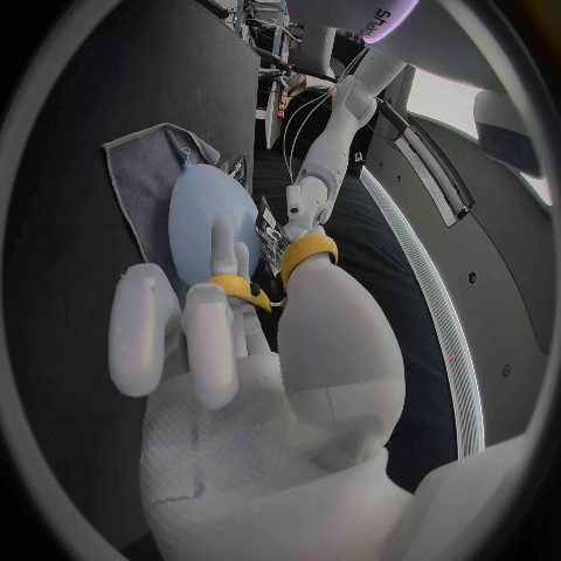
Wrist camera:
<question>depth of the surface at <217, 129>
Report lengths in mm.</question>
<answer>325 millimetres, roughly.</answer>
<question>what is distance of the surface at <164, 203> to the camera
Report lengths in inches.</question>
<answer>It's about 8 inches away.</answer>
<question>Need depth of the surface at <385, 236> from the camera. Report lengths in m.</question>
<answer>Depth: 1.49 metres.</answer>
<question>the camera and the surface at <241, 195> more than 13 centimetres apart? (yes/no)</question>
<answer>Yes</answer>
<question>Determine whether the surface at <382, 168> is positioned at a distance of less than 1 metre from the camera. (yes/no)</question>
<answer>No</answer>
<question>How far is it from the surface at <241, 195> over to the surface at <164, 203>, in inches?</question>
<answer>Around 5 inches, point to point.</answer>
